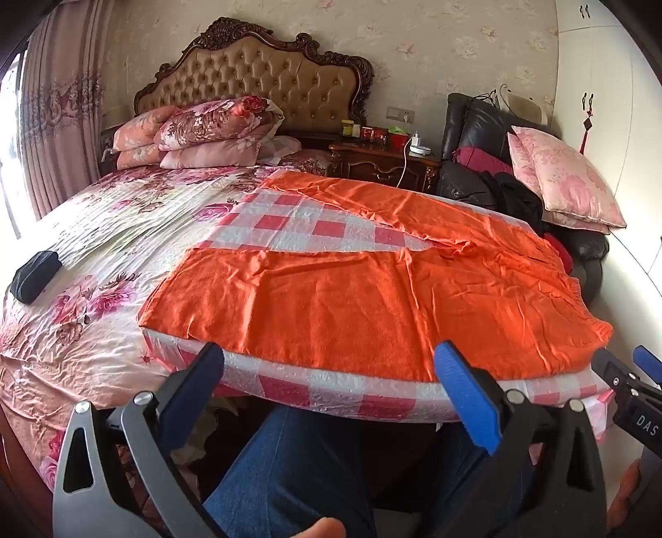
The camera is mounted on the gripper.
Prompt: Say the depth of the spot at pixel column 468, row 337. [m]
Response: about 0.288 m

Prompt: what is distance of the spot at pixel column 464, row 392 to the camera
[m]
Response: about 0.081 m

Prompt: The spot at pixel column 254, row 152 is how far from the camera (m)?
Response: about 1.207 m

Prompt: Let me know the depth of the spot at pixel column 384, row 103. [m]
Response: about 1.359 m

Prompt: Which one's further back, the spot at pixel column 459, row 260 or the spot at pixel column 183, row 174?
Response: the spot at pixel column 183, row 174

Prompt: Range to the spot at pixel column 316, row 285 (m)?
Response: about 0.353 m

